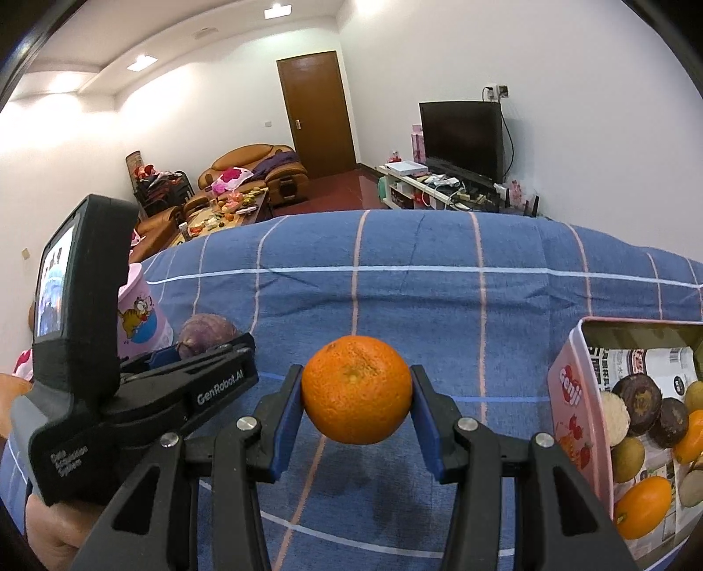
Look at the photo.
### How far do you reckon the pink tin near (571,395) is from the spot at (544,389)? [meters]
0.03

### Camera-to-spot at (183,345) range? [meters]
0.16

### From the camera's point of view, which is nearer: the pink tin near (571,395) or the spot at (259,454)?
spot at (259,454)

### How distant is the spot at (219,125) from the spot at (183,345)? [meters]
4.29

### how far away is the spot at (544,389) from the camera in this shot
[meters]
0.14

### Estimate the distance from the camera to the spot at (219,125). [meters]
2.97

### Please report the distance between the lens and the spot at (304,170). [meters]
2.87

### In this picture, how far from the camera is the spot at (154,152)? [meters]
2.80

